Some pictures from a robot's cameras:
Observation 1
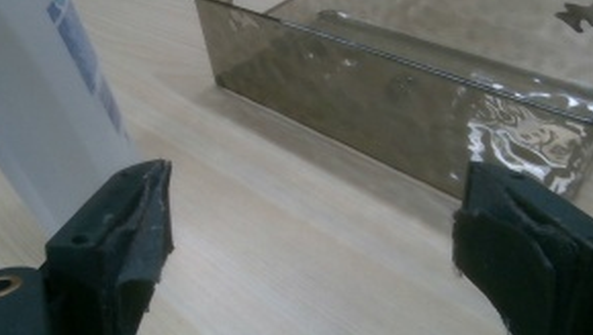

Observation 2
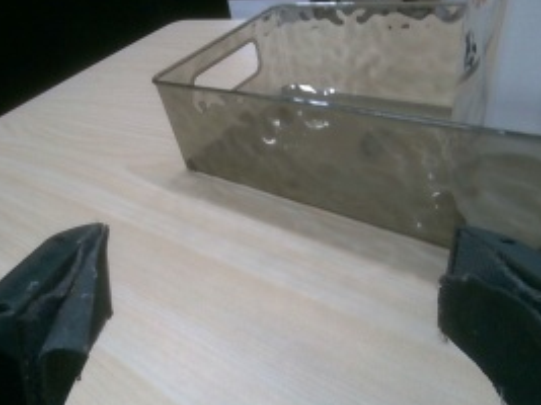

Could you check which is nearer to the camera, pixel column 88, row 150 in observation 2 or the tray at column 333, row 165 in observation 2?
tray at column 333, row 165 in observation 2

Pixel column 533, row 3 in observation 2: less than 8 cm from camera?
no

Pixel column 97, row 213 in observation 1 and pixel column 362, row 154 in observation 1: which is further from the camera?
pixel column 362, row 154 in observation 1

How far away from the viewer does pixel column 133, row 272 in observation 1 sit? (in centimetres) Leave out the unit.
7.6

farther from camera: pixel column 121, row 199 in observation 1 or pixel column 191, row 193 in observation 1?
pixel column 191, row 193 in observation 1

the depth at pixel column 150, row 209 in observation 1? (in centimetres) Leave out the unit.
8.4

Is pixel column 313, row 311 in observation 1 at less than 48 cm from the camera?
yes

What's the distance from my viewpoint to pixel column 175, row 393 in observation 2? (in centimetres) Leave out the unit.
20.3

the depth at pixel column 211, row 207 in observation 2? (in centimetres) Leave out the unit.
31.0

